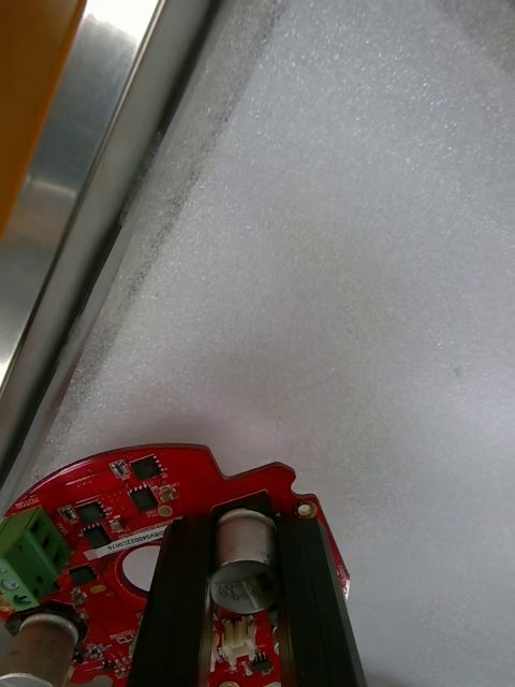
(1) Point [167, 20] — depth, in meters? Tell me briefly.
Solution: Along the camera's viewing axis, point [167, 20] is 0.072 m out.
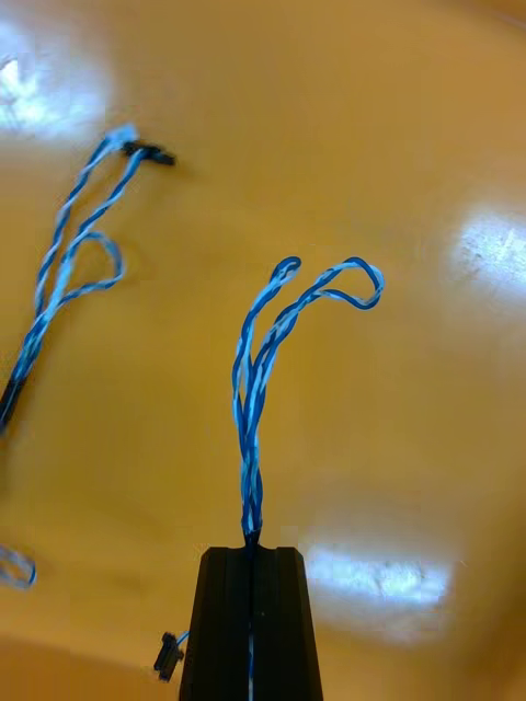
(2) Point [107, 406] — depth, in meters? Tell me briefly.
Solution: Along the camera's viewing axis, point [107, 406] is 0.150 m out.
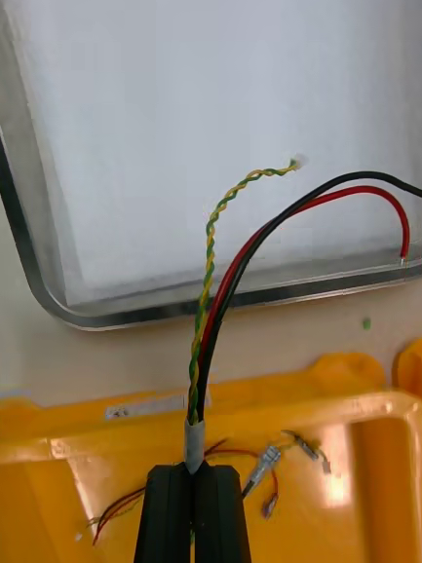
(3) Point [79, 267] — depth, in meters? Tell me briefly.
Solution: Along the camera's viewing axis, point [79, 267] is 0.249 m out.
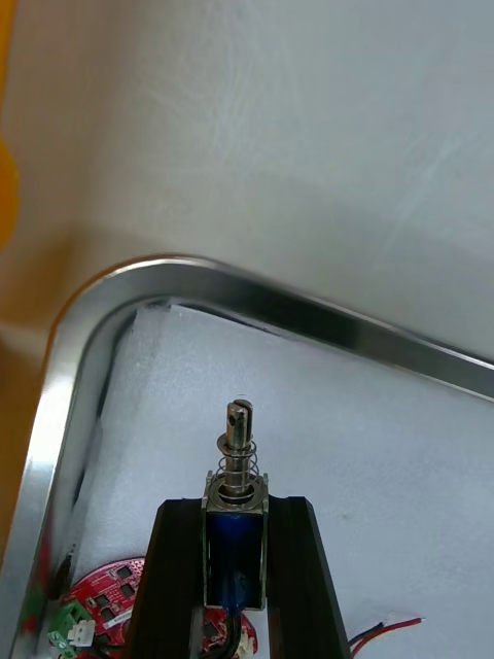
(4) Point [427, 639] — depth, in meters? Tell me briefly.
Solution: Along the camera's viewing axis, point [427, 639] is 0.193 m out.
